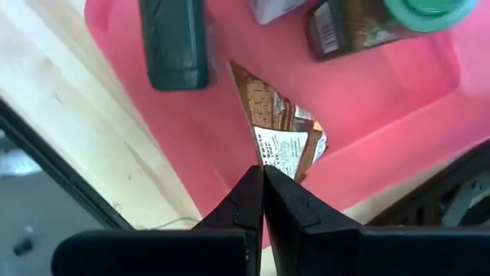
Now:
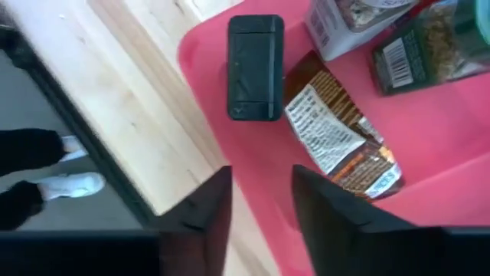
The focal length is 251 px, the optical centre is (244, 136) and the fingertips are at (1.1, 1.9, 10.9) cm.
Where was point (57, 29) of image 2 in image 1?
out of view
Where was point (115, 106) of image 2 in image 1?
[29, 75]
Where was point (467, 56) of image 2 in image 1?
[378, 24]
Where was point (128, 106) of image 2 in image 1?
[46, 76]
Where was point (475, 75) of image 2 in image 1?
[388, 42]
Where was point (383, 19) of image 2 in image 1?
out of view
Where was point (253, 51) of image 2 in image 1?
[168, 6]
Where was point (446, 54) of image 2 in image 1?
[363, 21]
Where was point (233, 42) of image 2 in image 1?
[145, 3]
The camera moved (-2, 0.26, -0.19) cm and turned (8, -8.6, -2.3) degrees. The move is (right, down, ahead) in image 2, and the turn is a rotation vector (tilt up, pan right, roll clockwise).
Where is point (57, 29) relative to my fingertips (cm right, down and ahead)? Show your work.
Same point in image 1: out of view, so can't triangulate
Depth ~ 23.1 cm
Right of the camera ~ -17.4 cm
Down from the camera ~ -10.0 cm
Offset = (right, down, depth) - fingertips = (-17.4, -10.0, 23.1) - (1.1, 1.9, 10.9) = (-18.5, -11.9, 12.2) cm
Is that point where the fingertips would close? no
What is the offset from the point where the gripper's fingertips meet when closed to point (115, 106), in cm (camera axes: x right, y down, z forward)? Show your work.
Same point in image 1: (29, 75)
Lens distortion: small
Corrected for the turn = (29, 75) rotated by (-8, 8.6, 2.3) degrees = (93, 109)
Shift in x = 93 - 115 = -22 px
Pixels from centre = 93 - 244 = -151 px
Depth = (focal length * move right - pixels from centre * move ahead) / shift = (251 * (-2) - (-151) * (-0.19)) / (-22) = (-502 - 28.69) / (-22) = -530.69 / (-22) = 24.1 cm
Right of the camera = (x - centre x) * depth / focal length = (115 - 244) * 24.1 / 251 = -12.4 cm
Down from the camera = (y - centre y) * depth / focal length = (106 - 136) * 24.1 / 251 = -2.9 cm
Offset = (right, down, depth) - fingertips = (-12.4, -2.9, 24.1) - (1.1, 1.9, 10.9) = (-13.5, -4.8, 13.2) cm
Is that point where the fingertips would close? no
